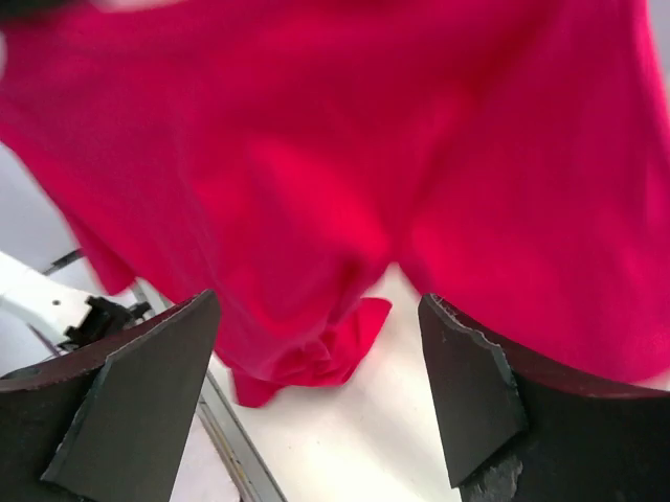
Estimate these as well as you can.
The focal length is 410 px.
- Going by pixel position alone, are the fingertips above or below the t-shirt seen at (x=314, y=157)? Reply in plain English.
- In the image, the fingertips are below the t-shirt seen at (x=314, y=157).
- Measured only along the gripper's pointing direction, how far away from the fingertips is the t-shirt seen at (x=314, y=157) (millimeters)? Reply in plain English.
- Looks like 122 millimetres.
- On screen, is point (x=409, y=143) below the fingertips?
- No.
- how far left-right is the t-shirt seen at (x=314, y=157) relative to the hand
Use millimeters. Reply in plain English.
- Roughly 7 millimetres to the left for the t-shirt seen at (x=314, y=157).
